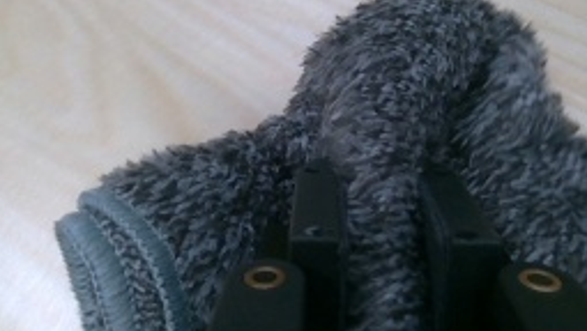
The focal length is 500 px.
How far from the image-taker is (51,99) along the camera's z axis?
0.153 meters

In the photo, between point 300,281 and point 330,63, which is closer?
point 300,281

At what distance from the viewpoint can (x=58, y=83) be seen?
15.5 centimetres

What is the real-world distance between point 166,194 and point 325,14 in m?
0.087

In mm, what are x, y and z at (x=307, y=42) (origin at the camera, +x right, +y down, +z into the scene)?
(4, -37, 152)

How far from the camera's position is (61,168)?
0.145 meters

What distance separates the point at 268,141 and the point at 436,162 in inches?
1.48

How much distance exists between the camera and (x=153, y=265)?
88mm

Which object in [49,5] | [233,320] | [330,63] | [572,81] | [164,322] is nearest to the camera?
[233,320]

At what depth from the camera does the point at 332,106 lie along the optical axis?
0.325ft

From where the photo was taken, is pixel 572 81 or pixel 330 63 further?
pixel 572 81

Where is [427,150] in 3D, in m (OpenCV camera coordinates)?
(0.025, -0.003, 0.092)

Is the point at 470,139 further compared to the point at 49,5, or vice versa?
the point at 49,5

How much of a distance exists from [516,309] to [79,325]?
4.27 inches

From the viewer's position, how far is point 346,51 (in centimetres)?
10.5

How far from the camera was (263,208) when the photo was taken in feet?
0.323

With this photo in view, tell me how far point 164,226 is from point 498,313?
2.23 inches

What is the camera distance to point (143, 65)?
154mm

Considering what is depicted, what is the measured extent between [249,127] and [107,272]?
0.064 m

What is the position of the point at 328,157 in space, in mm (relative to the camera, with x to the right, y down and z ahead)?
(7, -2, 95)

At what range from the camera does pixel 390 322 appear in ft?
0.252

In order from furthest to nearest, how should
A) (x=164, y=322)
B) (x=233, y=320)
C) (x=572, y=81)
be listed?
(x=572, y=81) → (x=164, y=322) → (x=233, y=320)
